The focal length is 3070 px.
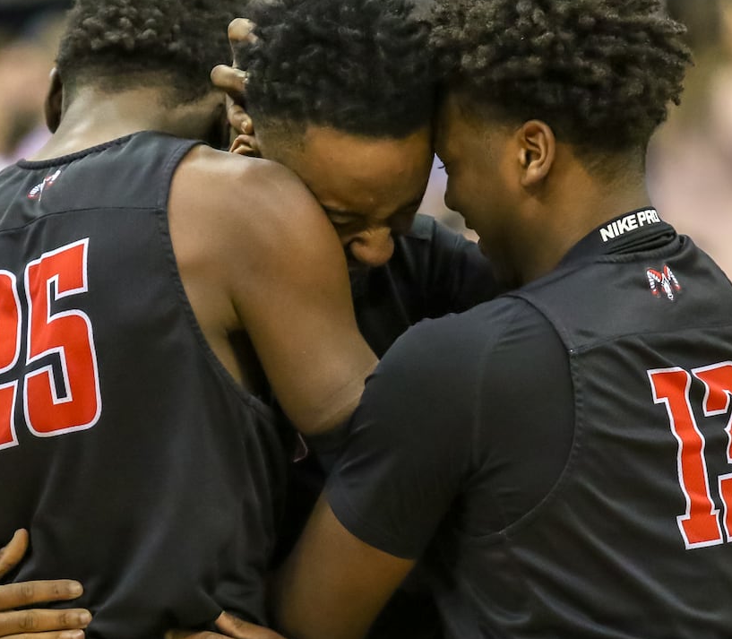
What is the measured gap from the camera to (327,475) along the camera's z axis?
17.1 feet

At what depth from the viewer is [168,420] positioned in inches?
185

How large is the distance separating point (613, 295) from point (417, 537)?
0.48 meters

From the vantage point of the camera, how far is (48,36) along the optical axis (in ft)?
50.8

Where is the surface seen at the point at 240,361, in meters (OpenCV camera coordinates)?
(-0.20, 0.07, 4.83)

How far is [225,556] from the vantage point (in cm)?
474

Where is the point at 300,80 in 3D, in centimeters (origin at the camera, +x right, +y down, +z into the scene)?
(-10, -37, 478)

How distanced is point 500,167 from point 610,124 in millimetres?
209

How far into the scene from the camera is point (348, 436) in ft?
15.5

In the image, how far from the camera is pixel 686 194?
52.3 ft

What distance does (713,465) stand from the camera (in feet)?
15.7

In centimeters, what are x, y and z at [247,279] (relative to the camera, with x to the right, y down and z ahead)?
(-18, -6, 470)

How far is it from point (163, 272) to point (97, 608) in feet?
1.74

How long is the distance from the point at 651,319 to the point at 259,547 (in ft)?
2.37

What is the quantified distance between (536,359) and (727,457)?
0.44 meters

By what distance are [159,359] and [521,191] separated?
664 mm

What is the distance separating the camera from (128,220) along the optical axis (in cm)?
477

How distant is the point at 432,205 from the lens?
1495 centimetres
